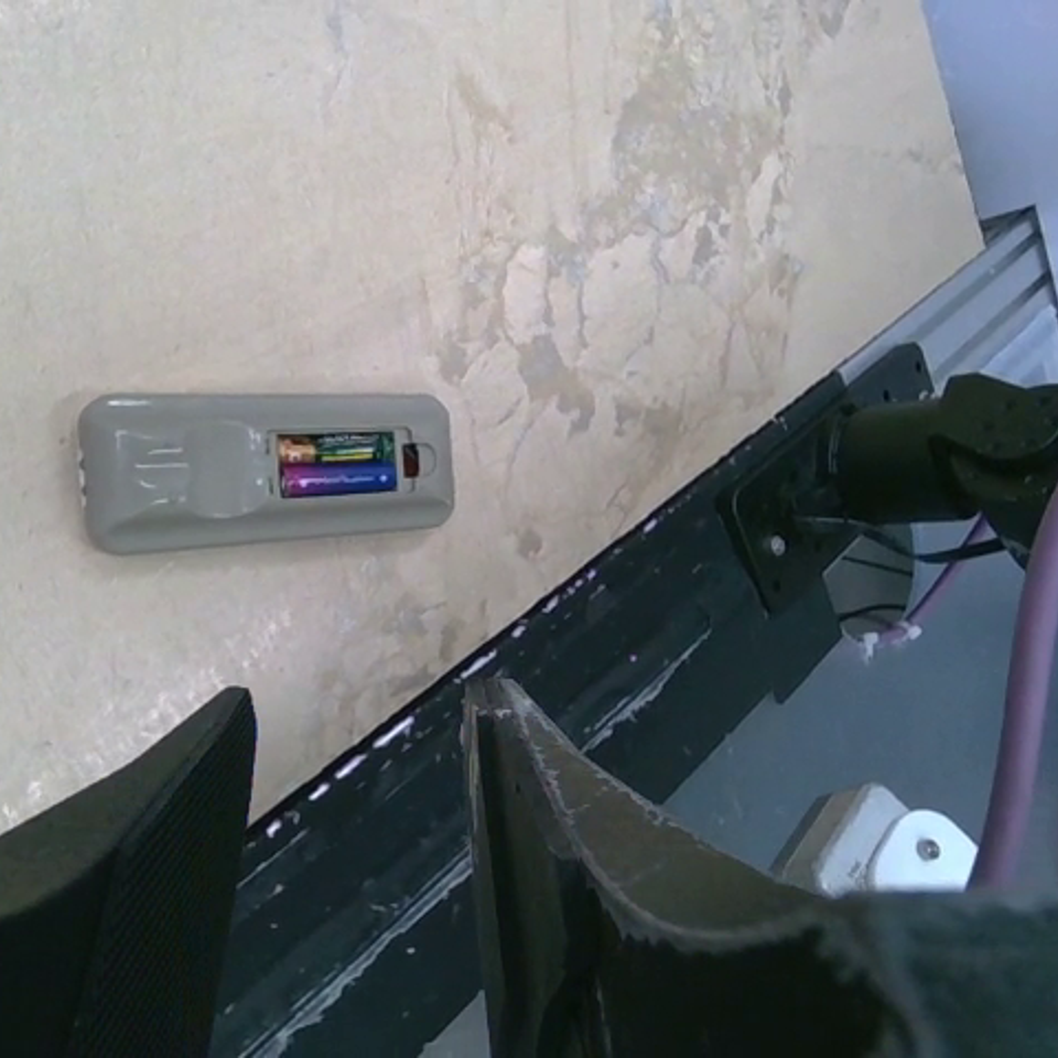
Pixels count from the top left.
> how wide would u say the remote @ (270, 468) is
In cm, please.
Approx. 4.7 centimeters
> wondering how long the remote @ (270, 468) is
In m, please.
Approx. 0.128 meters
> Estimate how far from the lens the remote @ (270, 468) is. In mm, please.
Approx. 305 millimeters
